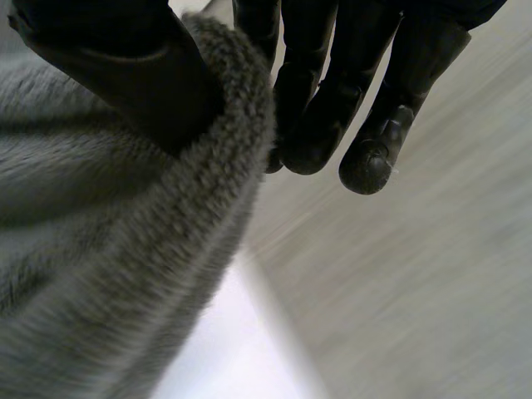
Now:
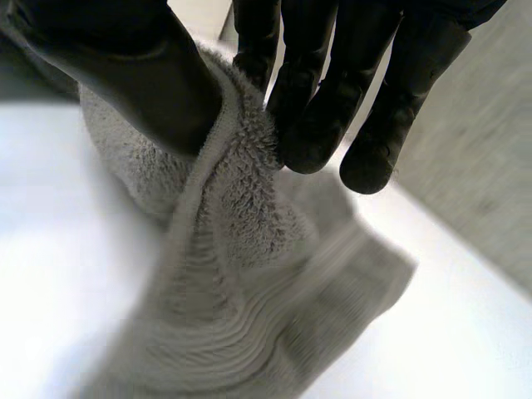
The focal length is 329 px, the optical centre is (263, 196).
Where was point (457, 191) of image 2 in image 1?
[317, 316]
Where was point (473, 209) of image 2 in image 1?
[326, 338]
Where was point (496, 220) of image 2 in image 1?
[342, 357]
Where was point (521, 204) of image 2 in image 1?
[365, 349]
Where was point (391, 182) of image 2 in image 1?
[263, 286]
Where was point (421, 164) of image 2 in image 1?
[293, 278]
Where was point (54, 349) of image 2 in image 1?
out of view
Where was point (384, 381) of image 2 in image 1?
out of view
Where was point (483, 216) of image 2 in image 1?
[332, 349]
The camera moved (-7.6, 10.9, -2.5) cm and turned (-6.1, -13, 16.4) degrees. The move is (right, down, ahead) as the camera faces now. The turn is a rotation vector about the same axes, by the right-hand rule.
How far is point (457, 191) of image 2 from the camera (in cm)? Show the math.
Match in image 1: (317, 316)
Lens distortion: small
Without the rotation = (317, 316) rotated by (6.1, 13, -16.4) degrees = (423, 254)
Parallax in y = 254 - 191 = 63 px
Pixels from centre = 254 - 196 = 58 px
Depth = (focal length * move down - pixels from centre * move ahead) / parallax = (329 * 10.9 - 58 * (-2.5)) / 63 = (3586.1 - (-145)) / 63 = 3731.1 / 63 = 59.2 cm
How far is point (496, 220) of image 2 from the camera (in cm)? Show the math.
Match in image 1: (342, 357)
Lens distortion: small
Without the rotation = (342, 357) rotated by (6.1, 13, -16.4) degrees = (462, 289)
Parallax in y = 289 - 220 = 69 px
Pixels from centre = 289 - 196 = 93 px
Depth = (focal length * move down - pixels from centre * move ahead) / parallax = (329 * 10.9 - 93 * (-2.5)) / 69 = (3586.1 - (-232.5)) / 69 = 3818.6 / 69 = 55.3 cm
